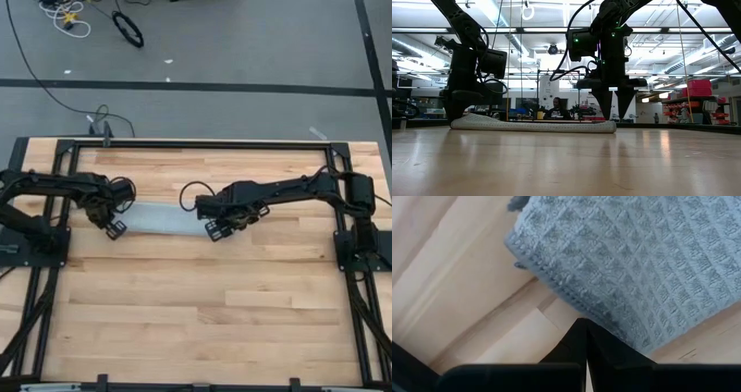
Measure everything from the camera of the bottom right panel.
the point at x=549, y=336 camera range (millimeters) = 113
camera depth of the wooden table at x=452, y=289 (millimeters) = 109
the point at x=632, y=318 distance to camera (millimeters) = 93
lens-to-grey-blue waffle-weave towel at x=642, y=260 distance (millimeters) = 83
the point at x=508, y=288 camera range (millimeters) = 105
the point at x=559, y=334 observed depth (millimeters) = 112
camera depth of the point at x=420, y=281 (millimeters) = 110
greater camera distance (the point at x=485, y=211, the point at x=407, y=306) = point at x=407, y=306
